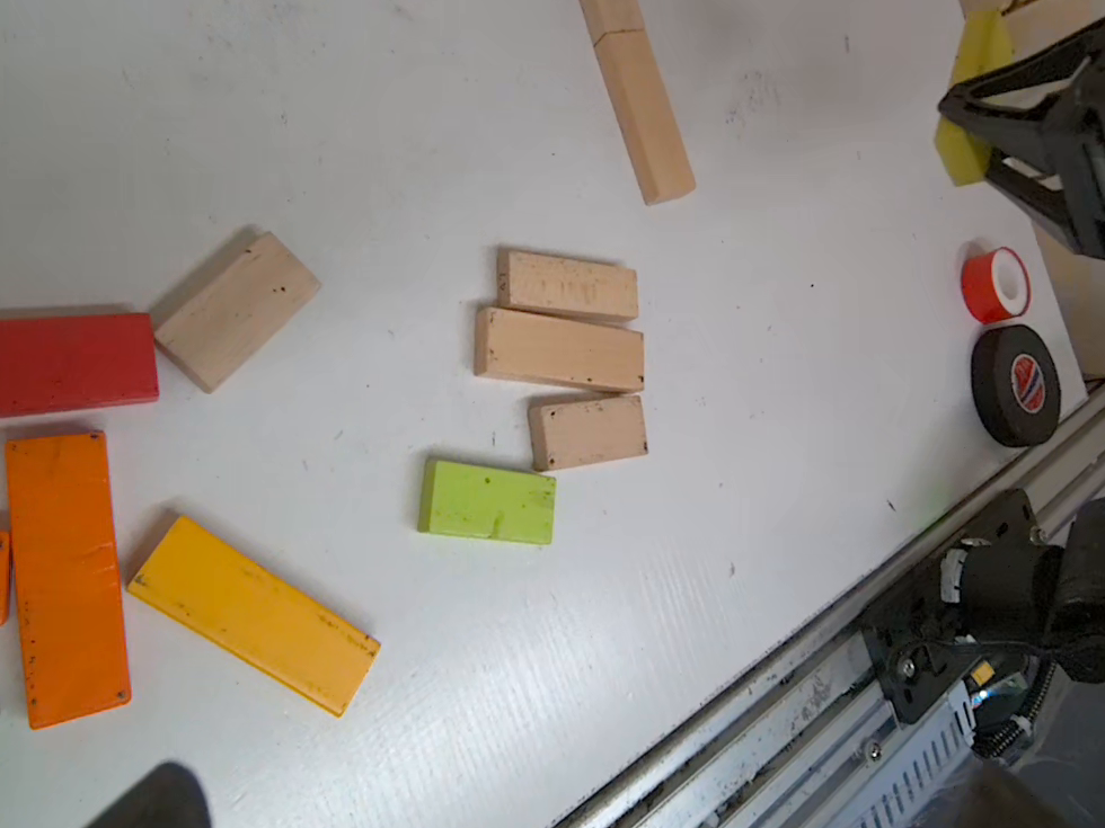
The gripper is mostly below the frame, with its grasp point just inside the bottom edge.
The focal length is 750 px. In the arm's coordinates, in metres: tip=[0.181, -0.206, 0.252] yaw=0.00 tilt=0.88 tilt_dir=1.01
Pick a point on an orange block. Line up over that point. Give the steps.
Orange block: at (71, 622)
Where the gripper would land: (258, 661)
Offset right in the picture ≈ -0.059 m
Offset up in the picture ≈ 0.014 m
Picture right, in the arm's axes = (cos(yaw), sin(yaw)) = (cos(0.00), sin(0.00)) = (1.000, 0.000)
Picture up, in the arm's axes = (-sin(yaw), cos(yaw)) = (0.000, 1.000)
Move = offset right × picture right + offset up × picture up = -0.059 × (1.000, 0.000) + 0.014 × (0.000, 1.000) = (-0.059, 0.014) m
Goal = tip + move = (0.181, -0.206) + (-0.059, 0.014) = (0.122, -0.192) m
Length of the move = √((-0.059)² + 0.014²) = 0.061 m
Lined up before the move (within 0.02 m)? 0.061 ≥ 0.02, so no
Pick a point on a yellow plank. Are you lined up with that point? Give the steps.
Yellow plank: at (199, 580)
Where the gripper would land: (258, 661)
Offset right in the picture ≈ -0.022 m
Offset up in the picture ≈ 0.027 m
Picture right, in the arm's axes = (cos(yaw), sin(yaw)) = (cos(0.00), sin(0.00)) = (1.000, 0.000)
Picture up, in the arm's axes = (-sin(yaw), cos(yaw)) = (0.000, 1.000)
Move = offset right × picture right + offset up × picture up = -0.022 × (1.000, 0.000) + 0.027 × (0.000, 1.000) = (-0.022, 0.027) m
Goal = tip + move = (0.181, -0.206) + (-0.022, 0.027) = (0.159, -0.179) m
Length of the move = √((-0.022)² + 0.027²) = 0.035 m
Lined up (within 0.02 m)? 0.035 ≥ 0.02, so no
